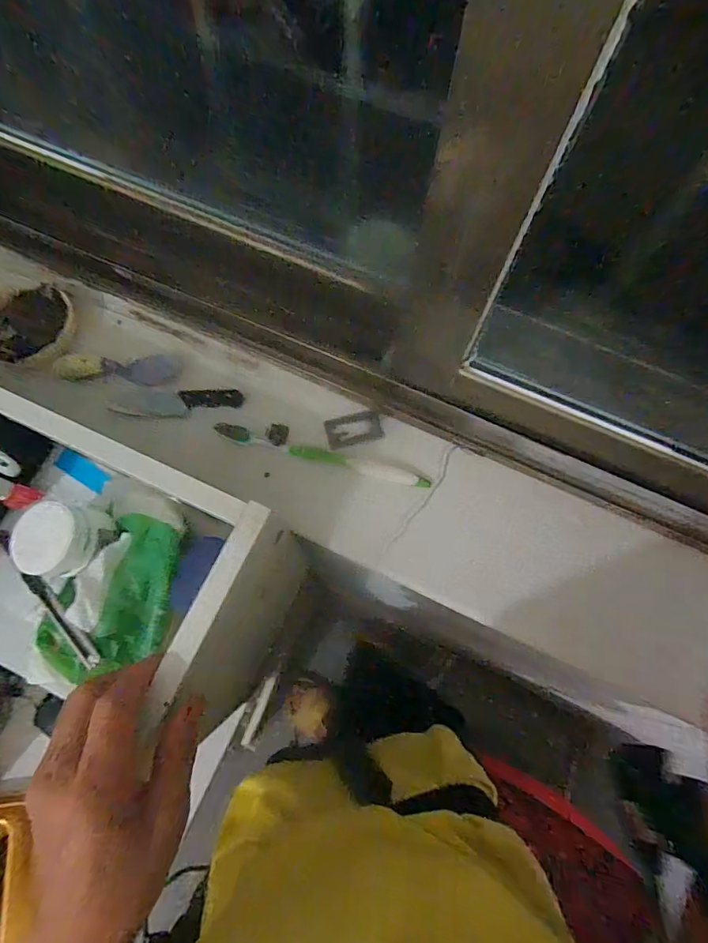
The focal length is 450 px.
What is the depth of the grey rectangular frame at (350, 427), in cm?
39.2
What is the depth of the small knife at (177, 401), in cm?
39.1
